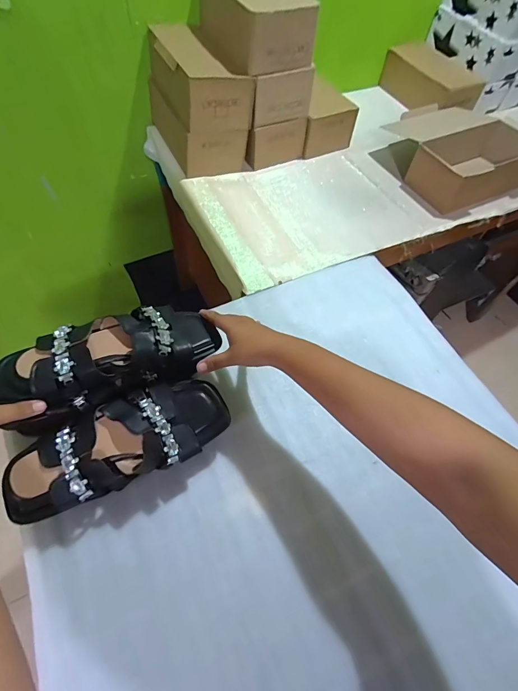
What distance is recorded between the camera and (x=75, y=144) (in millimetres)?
926

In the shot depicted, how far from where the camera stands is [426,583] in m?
0.43

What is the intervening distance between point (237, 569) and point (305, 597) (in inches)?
3.24

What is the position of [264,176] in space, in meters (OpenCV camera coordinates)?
(0.013, -0.414, 0.873)

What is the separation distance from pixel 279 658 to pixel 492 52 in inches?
55.17

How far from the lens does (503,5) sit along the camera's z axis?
904mm

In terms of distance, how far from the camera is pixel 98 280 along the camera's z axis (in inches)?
50.39

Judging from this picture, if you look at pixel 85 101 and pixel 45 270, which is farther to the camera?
pixel 45 270

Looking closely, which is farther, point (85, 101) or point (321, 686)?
point (85, 101)

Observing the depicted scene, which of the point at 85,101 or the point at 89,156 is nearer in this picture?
the point at 85,101

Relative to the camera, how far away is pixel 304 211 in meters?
0.81

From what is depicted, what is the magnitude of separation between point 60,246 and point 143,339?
3.049 feet

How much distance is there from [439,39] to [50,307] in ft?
4.97

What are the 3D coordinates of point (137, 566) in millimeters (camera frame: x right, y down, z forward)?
(-143, 260, 418)

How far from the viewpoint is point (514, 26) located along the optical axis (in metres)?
0.91

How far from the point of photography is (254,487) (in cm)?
46.7

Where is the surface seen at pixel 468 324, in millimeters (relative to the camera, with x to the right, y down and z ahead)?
(962, -96, 1628)

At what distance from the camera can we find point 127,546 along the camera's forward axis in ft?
1.40

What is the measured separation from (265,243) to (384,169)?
16.82 inches

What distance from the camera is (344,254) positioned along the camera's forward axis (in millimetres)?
737

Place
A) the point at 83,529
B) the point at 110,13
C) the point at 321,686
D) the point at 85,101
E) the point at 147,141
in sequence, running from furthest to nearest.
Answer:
the point at 147,141, the point at 85,101, the point at 110,13, the point at 83,529, the point at 321,686

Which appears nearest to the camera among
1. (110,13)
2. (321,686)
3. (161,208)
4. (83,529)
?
(321,686)

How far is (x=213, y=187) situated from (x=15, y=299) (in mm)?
831
